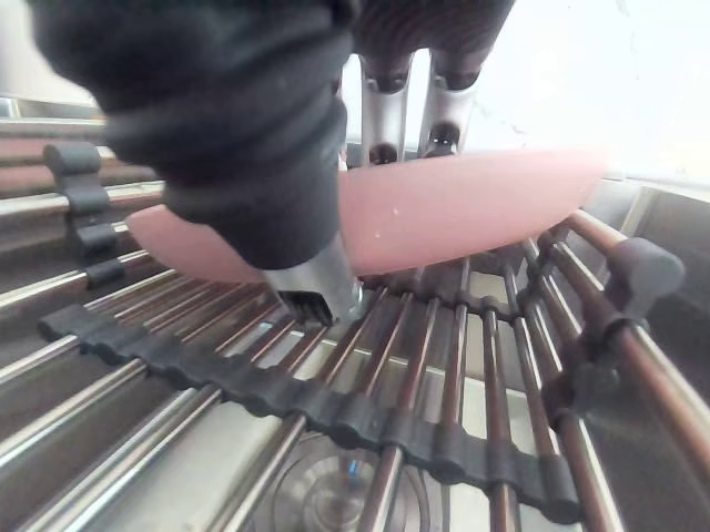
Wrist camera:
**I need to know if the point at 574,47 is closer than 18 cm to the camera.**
no

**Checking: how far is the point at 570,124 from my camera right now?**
33.9 cm

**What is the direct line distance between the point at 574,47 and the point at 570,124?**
7.3 cm

